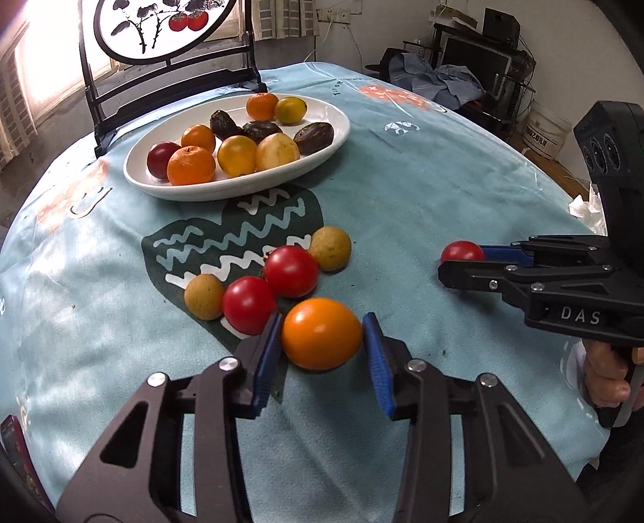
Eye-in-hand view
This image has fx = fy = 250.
Prompt: depth of the spot at pixel [343, 367]
No need to be exact. Spell it out.
Response: one hundred nineteen millimetres

Prompt: From the camera's point of view, which is nearer: the spot at pixel [199, 290] or the spot at pixel [151, 97]?
Response: the spot at pixel [199, 290]

Prompt: What's the distance to the spot at pixel [498, 216] from the camera position? No need to be exact. Spell it out.
Response: one hundred eighty-seven millimetres

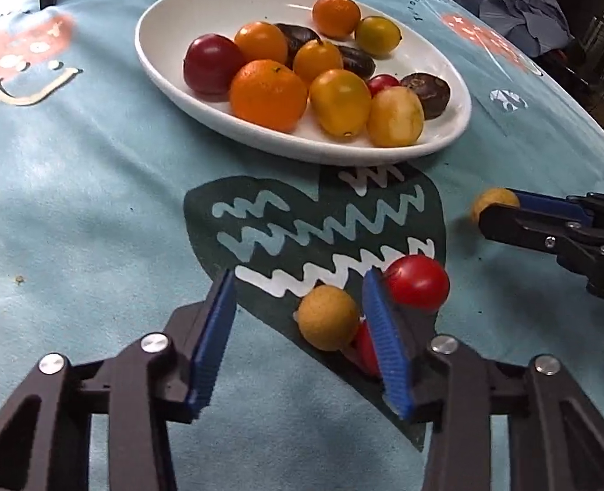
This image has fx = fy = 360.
Prompt: depth of the spot at pixel [189, 26]
No need to be exact. Spell it out.
Response: two hundred forty millimetres

Prompt: From the camera's point of view, which is nearer: the spot at pixel [476, 230] or the spot at pixel [122, 273]?
Response: the spot at pixel [122, 273]

Prompt: What's the distance to the spot at pixel [21, 251] from the camera position? No need to be exact. Spell it out.
Response: one hundred thirty-three millimetres

